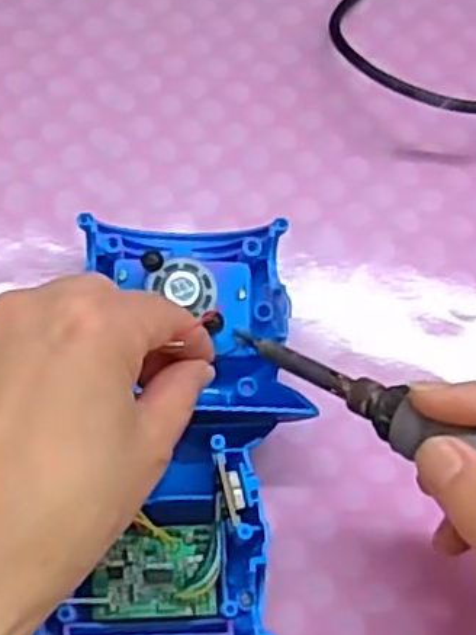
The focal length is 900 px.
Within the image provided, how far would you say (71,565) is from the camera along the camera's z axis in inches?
9.65

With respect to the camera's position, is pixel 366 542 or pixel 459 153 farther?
pixel 459 153

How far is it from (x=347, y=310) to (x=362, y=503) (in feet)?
0.260

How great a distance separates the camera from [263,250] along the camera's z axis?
354 mm

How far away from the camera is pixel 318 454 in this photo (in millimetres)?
360

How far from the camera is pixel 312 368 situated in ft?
1.057

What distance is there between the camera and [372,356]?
14.68 inches

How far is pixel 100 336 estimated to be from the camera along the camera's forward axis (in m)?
0.257

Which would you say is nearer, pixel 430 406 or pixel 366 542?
pixel 430 406

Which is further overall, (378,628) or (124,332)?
(378,628)

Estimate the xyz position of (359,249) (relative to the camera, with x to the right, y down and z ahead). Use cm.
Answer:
(5.2, -3.0, 39.3)

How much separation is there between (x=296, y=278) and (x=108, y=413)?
151mm

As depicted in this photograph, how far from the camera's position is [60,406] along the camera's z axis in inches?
9.73

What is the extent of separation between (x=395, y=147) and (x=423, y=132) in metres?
0.017

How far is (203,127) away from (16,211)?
0.093m

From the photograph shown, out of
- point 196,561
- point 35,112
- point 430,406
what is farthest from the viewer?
point 35,112

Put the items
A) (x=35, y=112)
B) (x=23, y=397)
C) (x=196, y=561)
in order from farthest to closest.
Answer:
(x=35, y=112) → (x=196, y=561) → (x=23, y=397)

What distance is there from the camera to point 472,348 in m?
0.384

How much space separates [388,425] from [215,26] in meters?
0.227

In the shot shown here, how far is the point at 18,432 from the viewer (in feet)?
0.798

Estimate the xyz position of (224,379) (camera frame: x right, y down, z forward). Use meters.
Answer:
(-0.006, 0.024, 0.350)

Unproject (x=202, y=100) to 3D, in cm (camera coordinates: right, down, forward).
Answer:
(-1.6, -10.0, 41.3)
